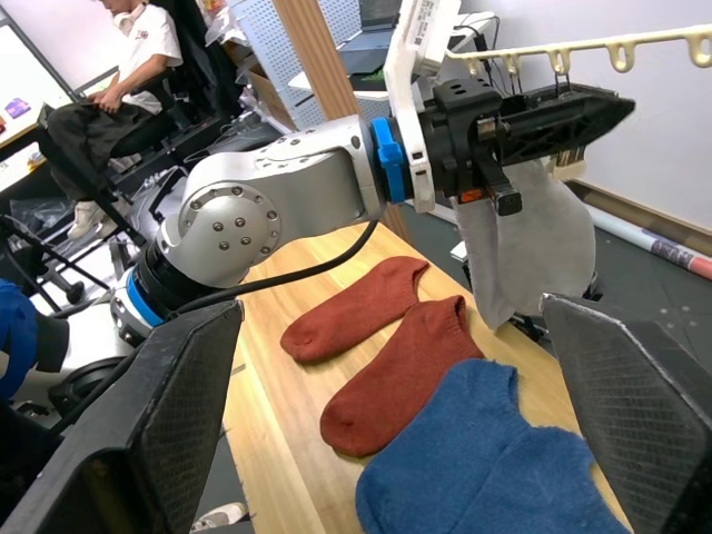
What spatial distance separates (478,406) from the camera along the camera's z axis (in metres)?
0.358

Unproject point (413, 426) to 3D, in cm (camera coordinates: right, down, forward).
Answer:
(4.6, 13.7, 36.7)

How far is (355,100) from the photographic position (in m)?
0.577

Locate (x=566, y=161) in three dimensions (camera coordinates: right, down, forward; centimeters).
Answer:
(13.0, -6.5, 27.1)

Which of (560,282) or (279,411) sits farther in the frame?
(279,411)

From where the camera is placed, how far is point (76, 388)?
0.262m

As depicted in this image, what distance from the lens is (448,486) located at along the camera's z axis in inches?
12.71

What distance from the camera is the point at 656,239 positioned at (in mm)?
1041

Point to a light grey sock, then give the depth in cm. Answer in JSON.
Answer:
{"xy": [523, 250], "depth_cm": 33.3}

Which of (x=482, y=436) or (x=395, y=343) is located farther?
(x=395, y=343)

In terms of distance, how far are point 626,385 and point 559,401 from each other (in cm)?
30.8

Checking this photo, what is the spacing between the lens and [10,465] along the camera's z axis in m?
0.247

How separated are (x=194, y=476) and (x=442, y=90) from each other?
22.7 centimetres

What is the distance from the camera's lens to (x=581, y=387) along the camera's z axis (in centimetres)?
8.8

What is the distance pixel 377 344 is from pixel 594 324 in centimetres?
38.9

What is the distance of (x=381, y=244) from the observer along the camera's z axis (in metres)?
0.585

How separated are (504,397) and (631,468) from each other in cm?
29.9

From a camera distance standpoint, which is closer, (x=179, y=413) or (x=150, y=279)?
(x=179, y=413)
